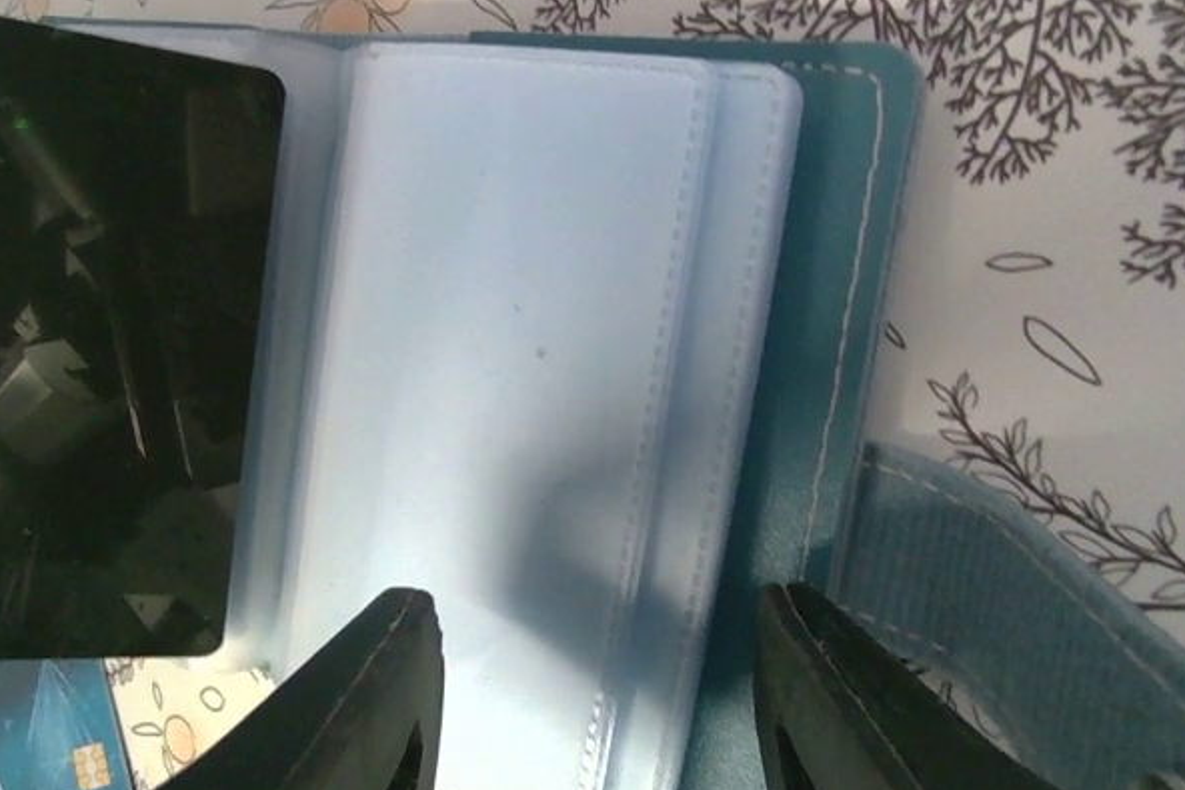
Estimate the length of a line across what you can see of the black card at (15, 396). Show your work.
Real size: about 8.3 cm
Edge pixels: (15, 23), (15, 657)
Apparent size = 657 - 23 = 634 px
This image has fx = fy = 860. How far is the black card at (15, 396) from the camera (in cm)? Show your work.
Distance = focal length * real size / apparent size = 860 * 8.3 / 634 = 11.3 cm
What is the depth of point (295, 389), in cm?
12.2
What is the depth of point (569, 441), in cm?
9.9
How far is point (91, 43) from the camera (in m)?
0.101
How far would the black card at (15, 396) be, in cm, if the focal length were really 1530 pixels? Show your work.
Distance = focal length * real size / apparent size = 1530 * 8.3 / 634 = 20.0 cm
